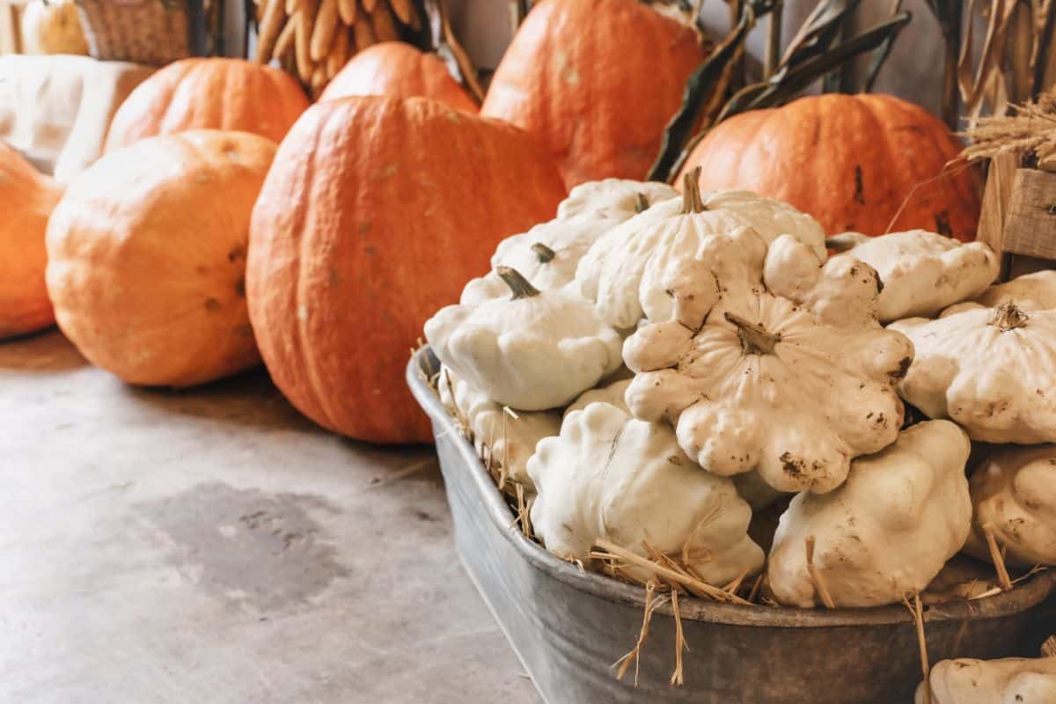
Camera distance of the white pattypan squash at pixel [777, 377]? The distance between the lens and the white pattypan squash at pixel [777, 377] is 100.2 centimetres.
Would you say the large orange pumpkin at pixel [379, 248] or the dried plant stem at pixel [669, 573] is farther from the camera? Of the two, the large orange pumpkin at pixel [379, 248] and the dried plant stem at pixel [669, 573], the farther is the large orange pumpkin.
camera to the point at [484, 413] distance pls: By my estimate, the point at [484, 413] is 121.0 centimetres from the camera.
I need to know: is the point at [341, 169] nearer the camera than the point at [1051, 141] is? No
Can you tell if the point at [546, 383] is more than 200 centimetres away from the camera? No
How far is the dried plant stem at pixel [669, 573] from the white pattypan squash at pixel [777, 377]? Going straight from the dried plant stem at pixel [669, 573] to the white pattypan squash at pixel [777, 377] covers 15.3 centimetres.
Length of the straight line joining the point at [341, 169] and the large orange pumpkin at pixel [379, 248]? The segment joining the point at [341, 169] and the large orange pumpkin at pixel [379, 248] has a length of 10.3 centimetres.
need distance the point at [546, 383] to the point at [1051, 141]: Measured in 3D, the distance from the point at [546, 383] to the point at [1051, 141] is 43.5 centimetres.
